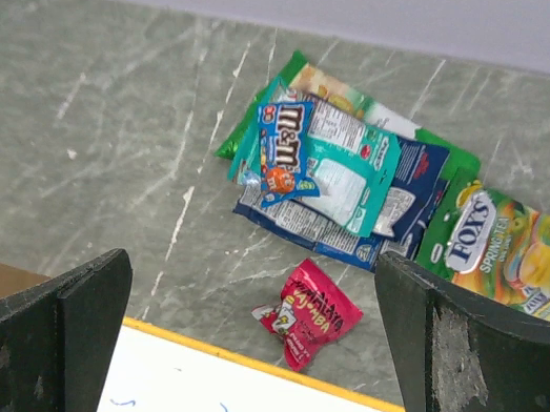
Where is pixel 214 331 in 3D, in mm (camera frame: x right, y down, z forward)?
(-69, 141, 463)

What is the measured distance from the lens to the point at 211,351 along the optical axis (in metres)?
0.321

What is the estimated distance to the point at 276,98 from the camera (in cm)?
47.1

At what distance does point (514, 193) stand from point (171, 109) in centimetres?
45.3

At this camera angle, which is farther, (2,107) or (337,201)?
(2,107)

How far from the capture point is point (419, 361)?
0.111 m

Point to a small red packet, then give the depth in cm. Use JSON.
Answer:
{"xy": [308, 310], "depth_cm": 44.5}

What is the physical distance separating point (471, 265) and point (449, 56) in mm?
303

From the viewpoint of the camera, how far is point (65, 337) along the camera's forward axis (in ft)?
0.324

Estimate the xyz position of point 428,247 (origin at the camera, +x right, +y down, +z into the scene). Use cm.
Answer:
(17.0, 4.6, 45.9)

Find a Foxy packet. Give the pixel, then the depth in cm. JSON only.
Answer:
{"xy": [508, 248], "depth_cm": 44.7}

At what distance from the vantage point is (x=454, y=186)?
484 millimetres

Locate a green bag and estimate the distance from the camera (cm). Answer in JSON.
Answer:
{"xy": [294, 65], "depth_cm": 54.3}

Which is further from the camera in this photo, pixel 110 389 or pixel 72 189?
pixel 72 189

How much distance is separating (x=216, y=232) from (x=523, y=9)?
0.446 m

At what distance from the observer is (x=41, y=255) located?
19.91 inches

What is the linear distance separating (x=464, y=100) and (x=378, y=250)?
0.253 metres

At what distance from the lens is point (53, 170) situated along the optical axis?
1.795ft

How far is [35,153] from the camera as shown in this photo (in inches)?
21.98
